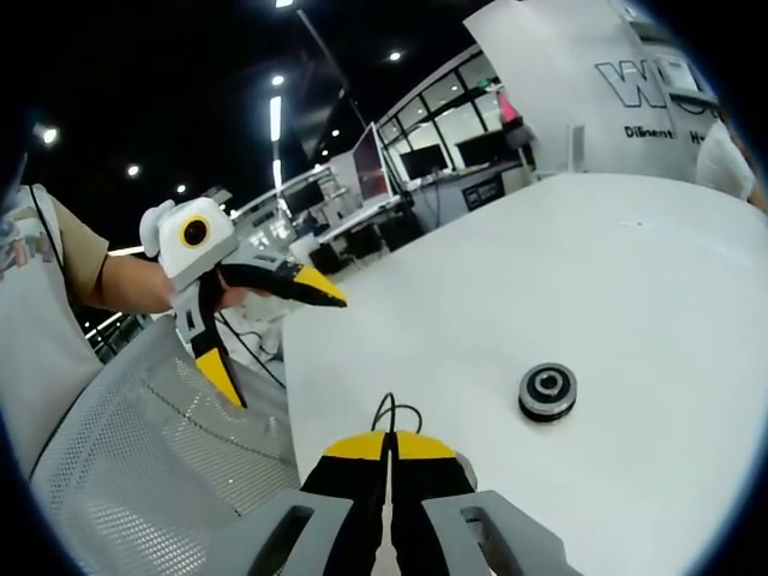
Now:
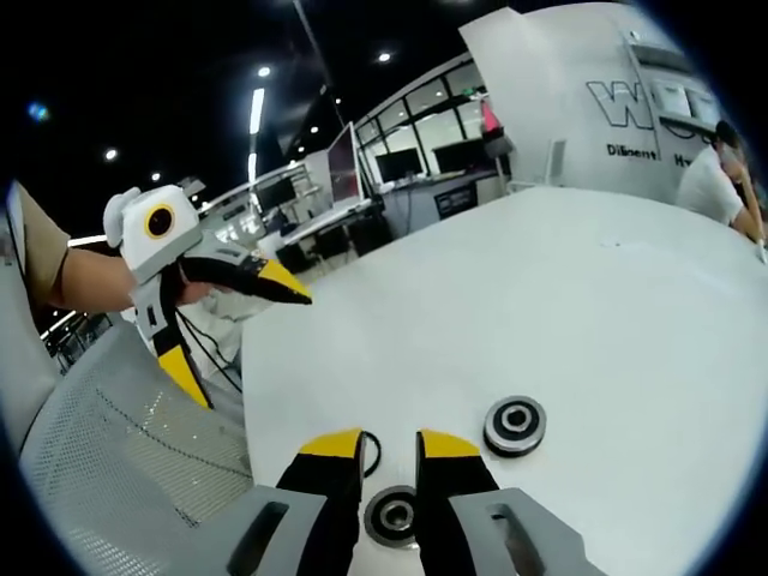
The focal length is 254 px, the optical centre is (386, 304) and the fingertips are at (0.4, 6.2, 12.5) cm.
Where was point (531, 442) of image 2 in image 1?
[563, 405]
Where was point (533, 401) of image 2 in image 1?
[563, 367]
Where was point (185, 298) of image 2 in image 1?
[224, 302]
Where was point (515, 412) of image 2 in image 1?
[547, 377]
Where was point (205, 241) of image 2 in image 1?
[242, 249]
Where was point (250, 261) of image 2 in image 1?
[285, 266]
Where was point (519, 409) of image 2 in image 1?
[550, 375]
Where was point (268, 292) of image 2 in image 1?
[304, 296]
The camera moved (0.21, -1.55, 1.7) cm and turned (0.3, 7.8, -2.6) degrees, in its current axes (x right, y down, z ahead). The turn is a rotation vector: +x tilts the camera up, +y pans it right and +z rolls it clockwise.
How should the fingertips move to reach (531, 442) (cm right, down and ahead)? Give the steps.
In image 1: (563, 405)
Lens distortion: too large to triangulate
Depth by eye ~ 11.9 cm
Right of the camera ~ 8.7 cm
Down from the camera ~ 8.3 cm
From the fingertips = (right, down, depth) - fingertips = (8.7, 8.3, 11.9) - (0.4, 6.2, 12.5) = (8.3, 2.1, -0.6) cm
Is that point where the fingertips would close? no
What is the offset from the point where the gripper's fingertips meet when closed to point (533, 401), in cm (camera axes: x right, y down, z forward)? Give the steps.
In image 1: (563, 367)
Lens distortion: too large to triangulate
Depth by eye ~ 14.1 cm
Right of the camera ~ 9.8 cm
Down from the camera ~ 6.5 cm
From the fingertips = (right, down, depth) - fingertips = (9.8, 6.5, 14.1) - (0.4, 6.2, 12.5) = (9.4, 0.3, 1.6) cm
Is that point where the fingertips would close? no
